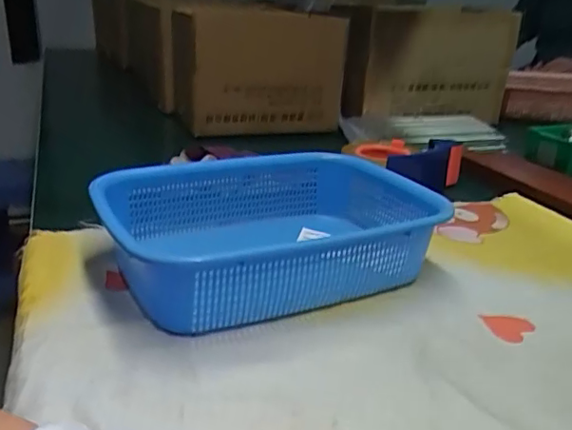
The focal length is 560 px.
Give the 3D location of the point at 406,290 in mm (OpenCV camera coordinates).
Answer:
(105, 67, 494)

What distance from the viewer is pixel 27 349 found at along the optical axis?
0.385 m

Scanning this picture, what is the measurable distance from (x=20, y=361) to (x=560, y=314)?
0.429 metres

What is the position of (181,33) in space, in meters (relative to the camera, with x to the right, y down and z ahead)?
(-0.185, -0.318, 0.994)

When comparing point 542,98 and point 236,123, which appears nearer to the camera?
point 236,123

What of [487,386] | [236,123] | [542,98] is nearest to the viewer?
[487,386]

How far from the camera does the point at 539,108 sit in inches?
47.47

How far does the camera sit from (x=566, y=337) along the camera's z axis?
0.445 metres

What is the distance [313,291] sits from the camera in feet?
1.449

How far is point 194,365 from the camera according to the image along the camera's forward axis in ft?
1.233

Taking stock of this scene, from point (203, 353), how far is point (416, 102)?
852mm

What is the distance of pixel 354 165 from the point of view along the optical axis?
606 mm

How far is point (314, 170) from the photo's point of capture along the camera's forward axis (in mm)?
620

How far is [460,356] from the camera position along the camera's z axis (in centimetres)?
40.5

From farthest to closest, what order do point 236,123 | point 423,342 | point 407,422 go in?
point 236,123 > point 423,342 > point 407,422

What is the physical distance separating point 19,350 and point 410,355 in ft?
0.910

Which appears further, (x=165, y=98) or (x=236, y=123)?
(x=165, y=98)

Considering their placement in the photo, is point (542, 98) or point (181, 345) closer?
point (181, 345)

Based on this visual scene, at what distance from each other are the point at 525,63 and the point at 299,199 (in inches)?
58.99

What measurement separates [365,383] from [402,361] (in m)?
0.037

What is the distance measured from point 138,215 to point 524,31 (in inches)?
59.15

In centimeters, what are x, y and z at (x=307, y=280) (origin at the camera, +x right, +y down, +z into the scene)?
(1.6, 5.0, 42.9)

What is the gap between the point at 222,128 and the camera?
3.234 ft
